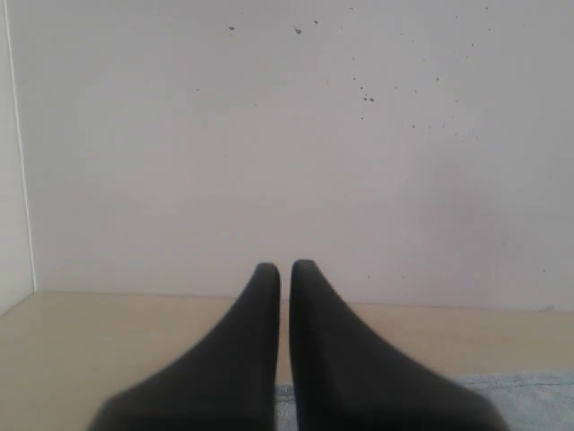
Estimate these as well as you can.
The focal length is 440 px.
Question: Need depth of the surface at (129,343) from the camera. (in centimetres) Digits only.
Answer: 59

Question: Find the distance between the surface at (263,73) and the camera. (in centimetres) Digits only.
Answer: 63

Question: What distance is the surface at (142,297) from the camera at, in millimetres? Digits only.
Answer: 719

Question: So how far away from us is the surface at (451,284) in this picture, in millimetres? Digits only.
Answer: 688

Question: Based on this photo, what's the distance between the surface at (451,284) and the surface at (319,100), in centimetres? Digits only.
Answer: 35

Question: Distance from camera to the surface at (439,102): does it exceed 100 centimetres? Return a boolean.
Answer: false

